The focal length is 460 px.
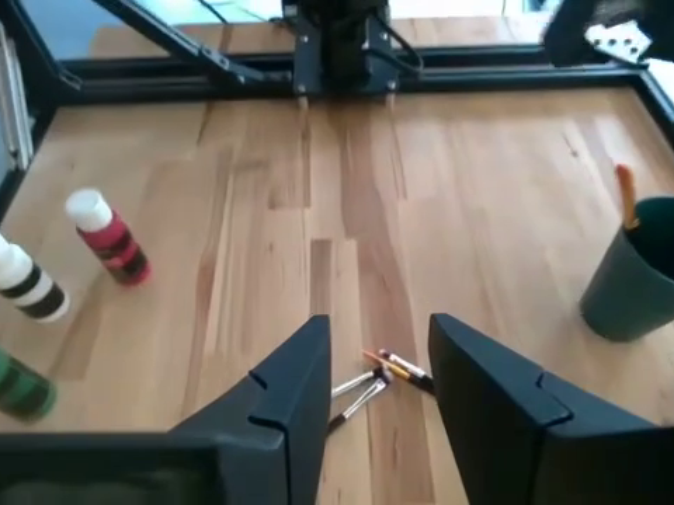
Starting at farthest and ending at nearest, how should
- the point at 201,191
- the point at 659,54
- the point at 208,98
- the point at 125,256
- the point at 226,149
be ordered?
1. the point at 208,98
2. the point at 226,149
3. the point at 201,191
4. the point at 125,256
5. the point at 659,54

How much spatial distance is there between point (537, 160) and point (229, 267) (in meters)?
0.347

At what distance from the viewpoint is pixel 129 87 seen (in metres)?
0.562

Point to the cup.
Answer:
[659, 274]

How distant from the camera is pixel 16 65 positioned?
499 mm

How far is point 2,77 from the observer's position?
0.490 m

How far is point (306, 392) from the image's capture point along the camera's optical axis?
0.069 m

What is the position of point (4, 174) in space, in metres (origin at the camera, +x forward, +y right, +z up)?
(0.503, -0.366, 0.086)

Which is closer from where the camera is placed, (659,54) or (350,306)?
(659,54)

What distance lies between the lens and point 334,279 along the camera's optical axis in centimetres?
41.6

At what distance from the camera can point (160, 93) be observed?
56.2 cm

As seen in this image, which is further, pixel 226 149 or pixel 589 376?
pixel 226 149

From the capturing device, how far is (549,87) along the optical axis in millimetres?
565

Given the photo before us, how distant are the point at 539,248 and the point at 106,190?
44.7 cm

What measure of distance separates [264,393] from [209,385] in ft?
1.052

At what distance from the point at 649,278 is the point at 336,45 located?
0.393 meters

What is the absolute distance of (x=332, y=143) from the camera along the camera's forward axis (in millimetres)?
520

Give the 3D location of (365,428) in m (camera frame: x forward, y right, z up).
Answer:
(0.339, 0.022, -0.132)
